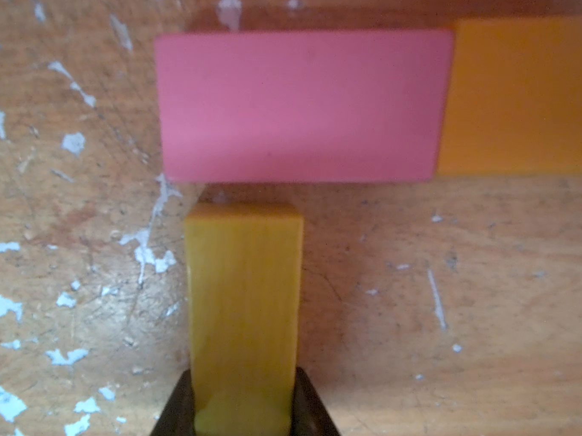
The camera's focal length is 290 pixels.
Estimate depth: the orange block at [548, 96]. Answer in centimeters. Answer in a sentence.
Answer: Along the camera's viewing axis, the orange block at [548, 96] is 7.4 centimeters out.
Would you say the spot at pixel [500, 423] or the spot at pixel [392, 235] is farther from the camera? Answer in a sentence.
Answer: Of the spot at pixel [500, 423] and the spot at pixel [392, 235], the one sitting further away is the spot at pixel [500, 423].
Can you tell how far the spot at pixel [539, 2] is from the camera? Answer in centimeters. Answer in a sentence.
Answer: In this image, the depth of the spot at pixel [539, 2] is roughly 8.5 centimeters.
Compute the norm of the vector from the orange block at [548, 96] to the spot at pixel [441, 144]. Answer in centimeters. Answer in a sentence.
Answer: Between the orange block at [548, 96] and the spot at pixel [441, 144], the distance is 2.3 centimeters.
